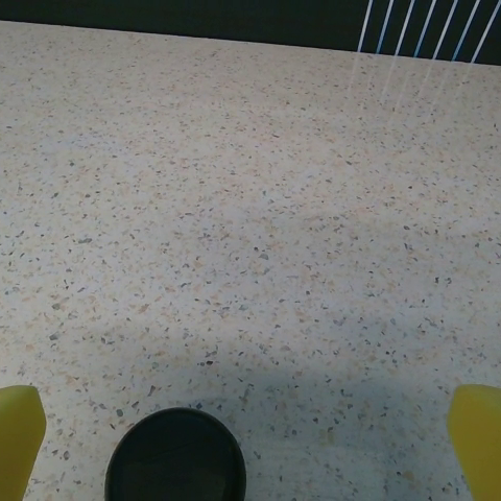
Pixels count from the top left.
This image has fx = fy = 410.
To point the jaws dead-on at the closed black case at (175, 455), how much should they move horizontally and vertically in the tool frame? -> It's 2.4 centimetres to the left and 5.5 centimetres down.
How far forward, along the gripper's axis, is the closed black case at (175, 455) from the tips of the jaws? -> 2.9 centimetres forward.
